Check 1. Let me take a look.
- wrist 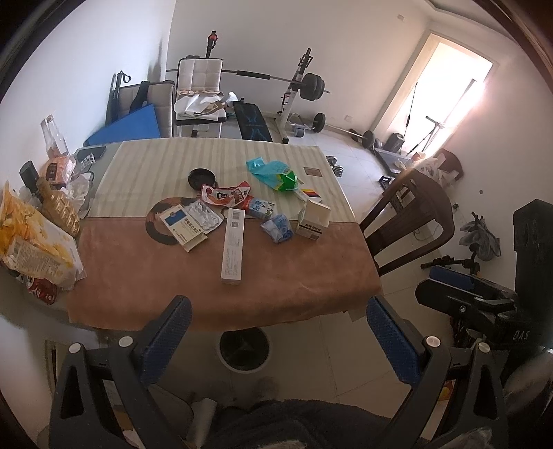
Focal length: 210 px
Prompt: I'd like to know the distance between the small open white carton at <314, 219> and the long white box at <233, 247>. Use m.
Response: ~0.241 m.

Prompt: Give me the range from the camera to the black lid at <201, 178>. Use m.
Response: ~0.641 m.

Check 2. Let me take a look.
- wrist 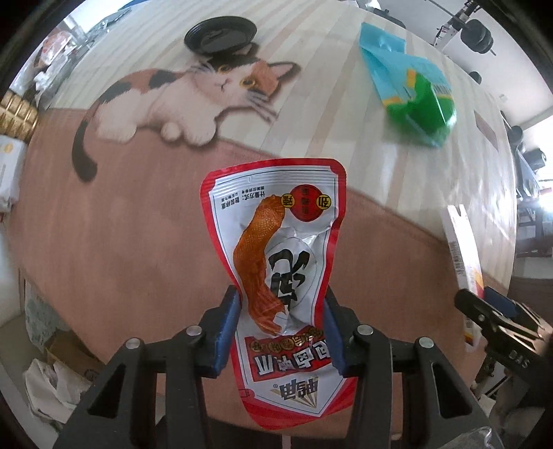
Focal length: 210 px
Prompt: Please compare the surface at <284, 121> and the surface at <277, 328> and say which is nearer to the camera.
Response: The surface at <277, 328>.

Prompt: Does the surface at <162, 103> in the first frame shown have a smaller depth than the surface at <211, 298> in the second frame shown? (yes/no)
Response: No.

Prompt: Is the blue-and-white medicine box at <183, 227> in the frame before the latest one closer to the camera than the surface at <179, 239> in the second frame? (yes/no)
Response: No.

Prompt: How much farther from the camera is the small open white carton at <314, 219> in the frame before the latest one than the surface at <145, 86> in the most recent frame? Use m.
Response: 0.377 m.

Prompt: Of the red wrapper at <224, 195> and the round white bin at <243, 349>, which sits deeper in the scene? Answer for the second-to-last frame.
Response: The round white bin.

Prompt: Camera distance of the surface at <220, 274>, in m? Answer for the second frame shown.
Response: ~0.213 m.

